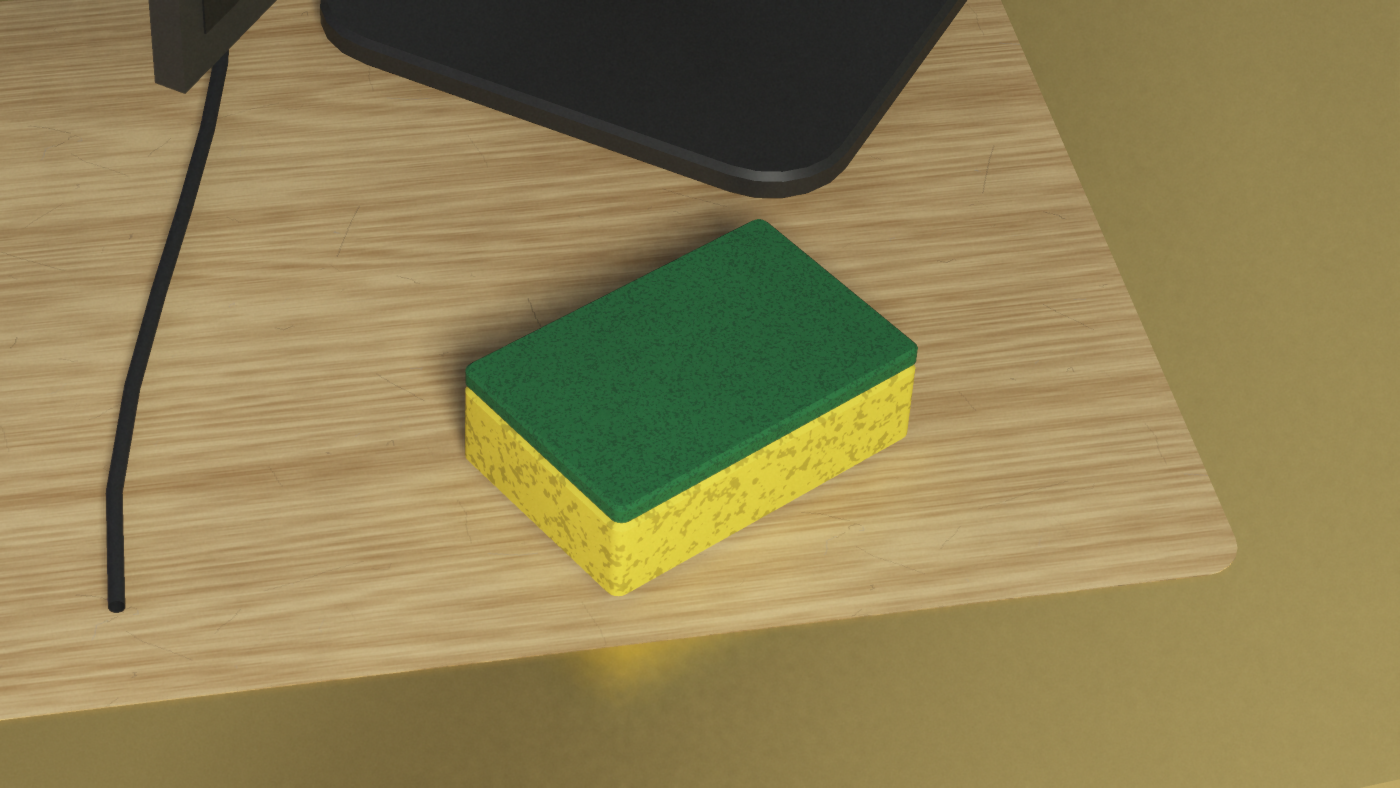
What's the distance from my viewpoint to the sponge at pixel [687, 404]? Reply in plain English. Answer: Roughly 34.2 in.
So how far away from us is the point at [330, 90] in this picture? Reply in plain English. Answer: Maybe 39.5 in.
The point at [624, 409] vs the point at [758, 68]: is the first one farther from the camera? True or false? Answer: False
